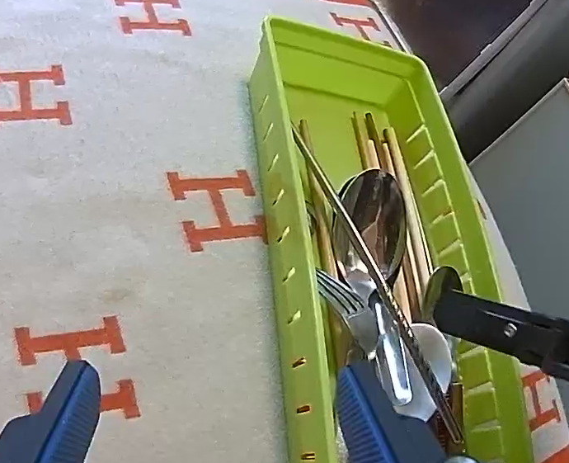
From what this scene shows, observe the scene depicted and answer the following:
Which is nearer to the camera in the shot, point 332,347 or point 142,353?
point 142,353

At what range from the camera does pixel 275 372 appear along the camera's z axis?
231mm

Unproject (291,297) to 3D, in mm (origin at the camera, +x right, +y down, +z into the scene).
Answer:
(3, 29, 226)

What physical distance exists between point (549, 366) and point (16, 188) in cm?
23.4

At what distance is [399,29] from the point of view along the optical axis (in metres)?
0.826

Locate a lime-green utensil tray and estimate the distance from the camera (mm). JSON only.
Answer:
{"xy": [275, 209], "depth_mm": 252}

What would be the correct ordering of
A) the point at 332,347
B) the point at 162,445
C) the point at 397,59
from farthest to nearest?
the point at 397,59 > the point at 332,347 > the point at 162,445

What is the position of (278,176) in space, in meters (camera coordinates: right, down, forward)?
(-0.003, -0.027, 0.247)

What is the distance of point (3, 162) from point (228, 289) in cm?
12.7

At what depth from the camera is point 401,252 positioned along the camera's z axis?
0.265 metres

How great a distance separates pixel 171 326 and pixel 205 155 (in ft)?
0.321

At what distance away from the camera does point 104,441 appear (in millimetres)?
185

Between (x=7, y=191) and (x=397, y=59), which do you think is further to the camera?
(x=397, y=59)

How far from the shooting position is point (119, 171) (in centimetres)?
24.4

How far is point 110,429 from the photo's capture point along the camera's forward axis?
0.188 metres

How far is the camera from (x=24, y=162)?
22.3 centimetres

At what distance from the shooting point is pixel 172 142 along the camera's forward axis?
0.870ft

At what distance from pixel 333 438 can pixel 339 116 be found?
212 mm
